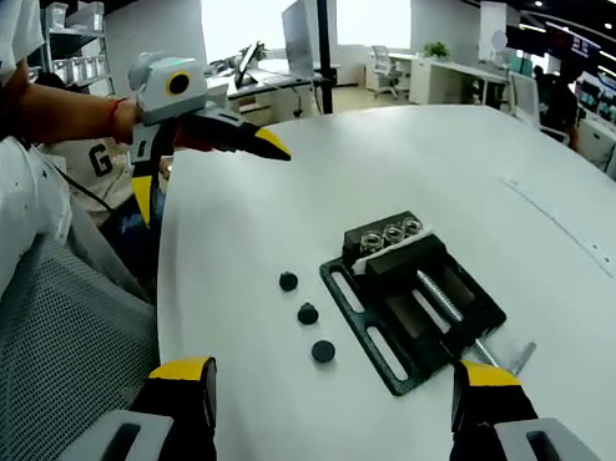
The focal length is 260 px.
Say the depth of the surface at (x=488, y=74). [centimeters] 251.0 centimeters
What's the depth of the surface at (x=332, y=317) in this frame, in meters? 0.228 meters
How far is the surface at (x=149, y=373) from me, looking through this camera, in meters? 0.202 meters
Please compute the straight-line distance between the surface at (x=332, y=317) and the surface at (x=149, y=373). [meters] 0.197 meters
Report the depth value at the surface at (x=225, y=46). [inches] 126.9 inches
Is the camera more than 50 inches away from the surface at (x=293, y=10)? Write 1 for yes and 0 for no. 0
